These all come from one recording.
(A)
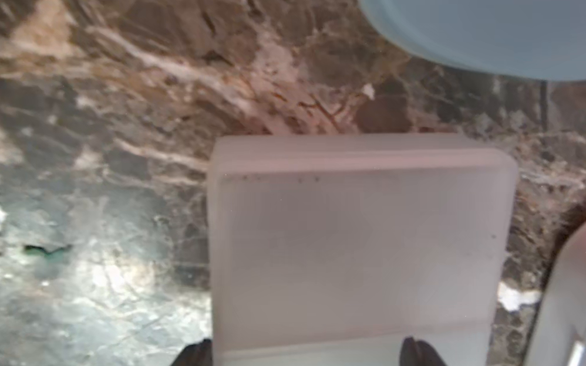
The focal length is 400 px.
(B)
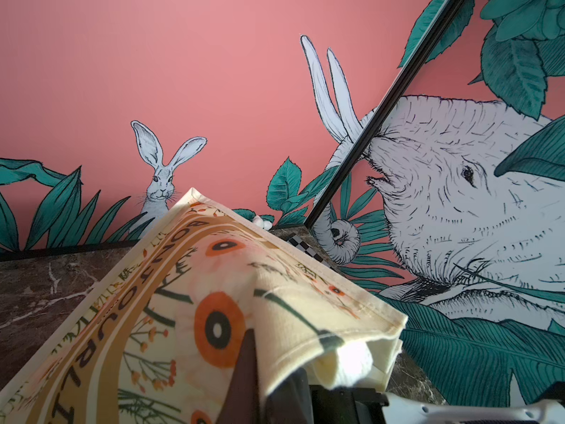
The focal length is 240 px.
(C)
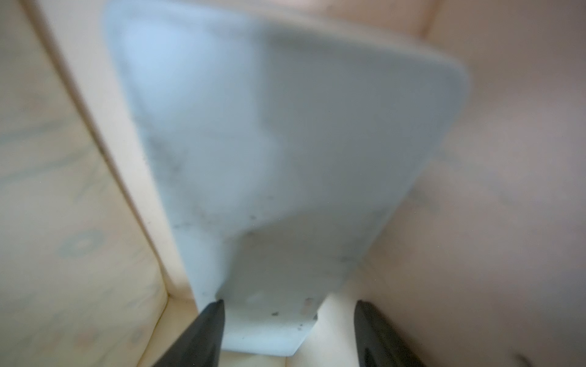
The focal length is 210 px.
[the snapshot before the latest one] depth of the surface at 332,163 92.0cm.
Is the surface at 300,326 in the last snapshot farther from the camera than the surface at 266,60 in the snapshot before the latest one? Nope.
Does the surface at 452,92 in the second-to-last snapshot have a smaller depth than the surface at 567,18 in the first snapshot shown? Nope.
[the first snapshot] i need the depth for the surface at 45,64 9.2cm.
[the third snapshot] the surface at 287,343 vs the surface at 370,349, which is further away The surface at 287,343.
